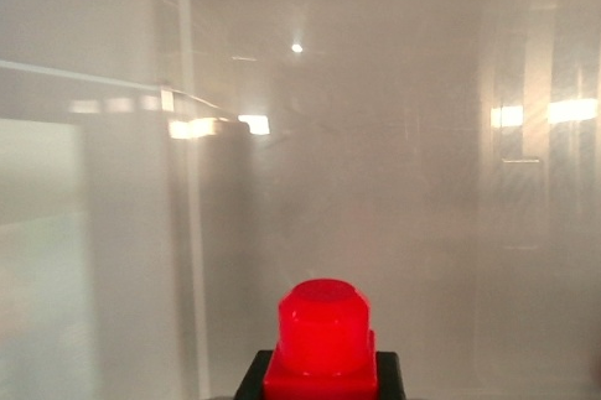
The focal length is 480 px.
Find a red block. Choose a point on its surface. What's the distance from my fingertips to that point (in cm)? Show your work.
Where the fingertips would meet: pixel (325, 398), depth ≈ 16.4 cm
Red block: pixel (320, 382), depth ≈ 13.0 cm
Ahead = object depth − fingertip depth = 13.0 − 16.4 = -3.4 cm
Right of the fingertips ≈ 0.1 cm
Down from the fingertips ≈ -1.8 cm
Distance = √(ahead² + right² + down²) = √((-3.4)² + 0.1² + (-1.8)²) = 3.8 cm
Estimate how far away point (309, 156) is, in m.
0.252
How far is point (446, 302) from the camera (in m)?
0.259
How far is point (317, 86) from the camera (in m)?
0.247
